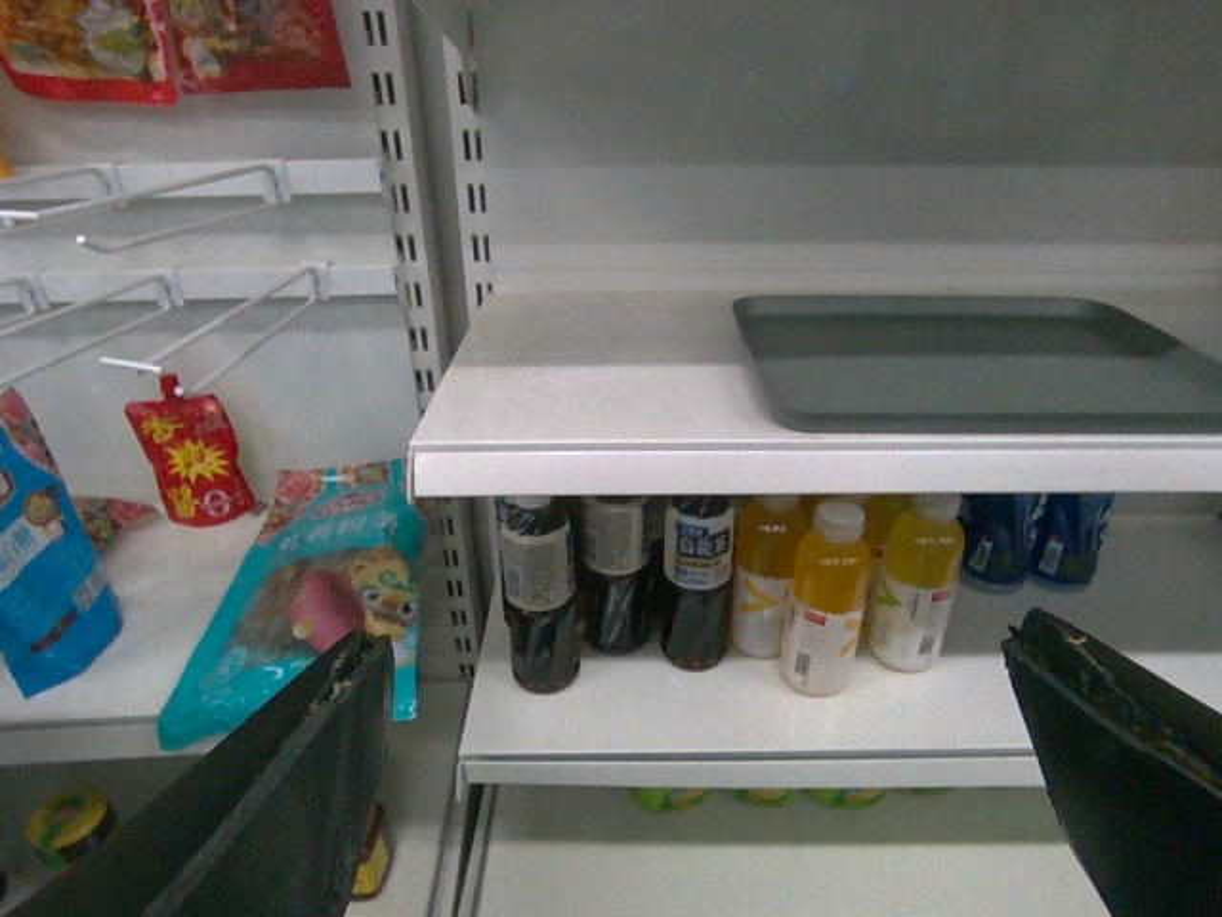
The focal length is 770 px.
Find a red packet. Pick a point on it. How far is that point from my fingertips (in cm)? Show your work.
Where the fingertips would meet: at (688, 644), depth ≈ 10.0 cm
Red packet: at (193, 459), depth ≈ 84.5 cm
Forward = object depth − fingertip depth = 84.5 − 10.0 = 74.5 cm
Right of the fingertips ≈ -47.8 cm
Down from the fingertips ≈ -3.5 cm
Distance = √(forward² + right² + down²) = √(74.5² + (-47.8)² + (-3.5)²) = 88.6 cm
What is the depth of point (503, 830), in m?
0.89
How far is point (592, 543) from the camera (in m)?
0.70
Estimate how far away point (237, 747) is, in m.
0.07
